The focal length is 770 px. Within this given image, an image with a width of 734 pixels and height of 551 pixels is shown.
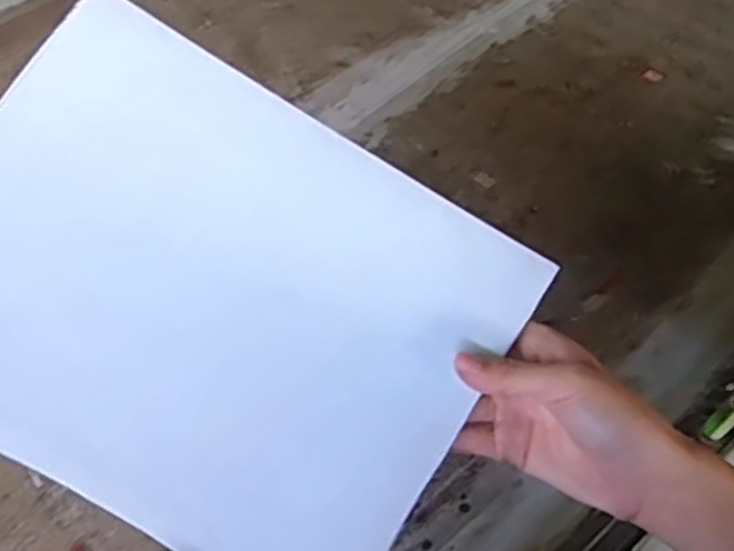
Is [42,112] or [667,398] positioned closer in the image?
[42,112]

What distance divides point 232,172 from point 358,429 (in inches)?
5.59

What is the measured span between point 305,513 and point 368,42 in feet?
1.859

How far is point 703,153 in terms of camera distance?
2.313ft

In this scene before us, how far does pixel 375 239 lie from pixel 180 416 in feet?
0.416

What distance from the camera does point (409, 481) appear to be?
1.168ft

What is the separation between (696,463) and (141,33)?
1.106 feet

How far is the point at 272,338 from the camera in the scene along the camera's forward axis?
37.2 centimetres

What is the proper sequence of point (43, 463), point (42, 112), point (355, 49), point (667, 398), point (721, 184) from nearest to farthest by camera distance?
1. point (43, 463)
2. point (42, 112)
3. point (667, 398)
4. point (721, 184)
5. point (355, 49)

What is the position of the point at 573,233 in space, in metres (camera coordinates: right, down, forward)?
(0.166, -0.033, 0.621)

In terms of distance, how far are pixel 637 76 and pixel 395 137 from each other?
254 mm

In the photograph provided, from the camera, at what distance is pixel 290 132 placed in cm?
39.2

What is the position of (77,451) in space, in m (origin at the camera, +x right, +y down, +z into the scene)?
(-0.127, 0.077, 0.333)

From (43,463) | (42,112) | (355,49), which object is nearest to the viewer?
(43,463)

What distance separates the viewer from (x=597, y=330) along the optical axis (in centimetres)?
59.4

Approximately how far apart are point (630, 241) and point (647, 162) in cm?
10.6

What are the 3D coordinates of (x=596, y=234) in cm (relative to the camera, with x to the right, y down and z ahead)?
(18.6, -3.2, 62.8)

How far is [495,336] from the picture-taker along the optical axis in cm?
37.7

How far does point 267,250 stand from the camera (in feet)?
1.252

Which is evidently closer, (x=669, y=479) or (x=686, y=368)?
(x=669, y=479)

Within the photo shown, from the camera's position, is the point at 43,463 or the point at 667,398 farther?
the point at 667,398

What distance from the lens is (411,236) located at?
15.13 inches

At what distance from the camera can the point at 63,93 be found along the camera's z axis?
384mm
